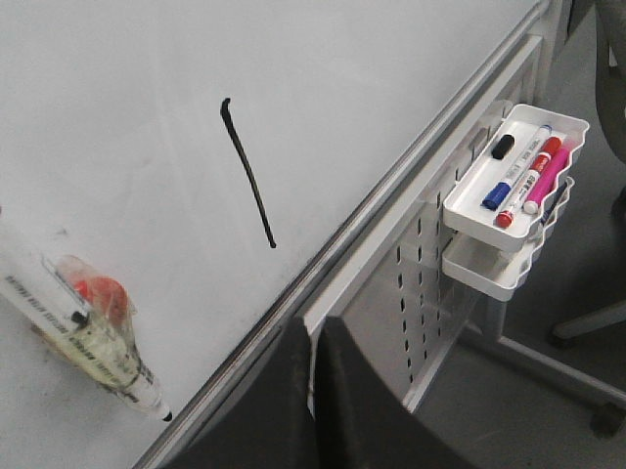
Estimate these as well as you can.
Operator: Which side of the white tray at (466, 215) do I nudge, right or left, so it ends up farther from the middle of the image? Return JSON.
Robot: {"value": "left"}
Operator: In the picture, is moving to the white tray at (466, 215) from the centre a move towards or away from the left edge? Return JSON.
Robot: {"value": "away from"}
